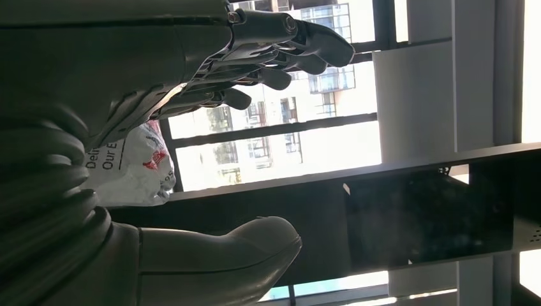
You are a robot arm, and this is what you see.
- the white parcel located at (x=134, y=166) depth estimate: 0.7 feet
- 3D dist the white parcel located at (x=134, y=166) to the point at (x=413, y=65): 7.0 feet
- camera-to-point at (x=443, y=127) distance: 6.4 feet
- the point at (x=363, y=94) depth estimate: 6.9 feet
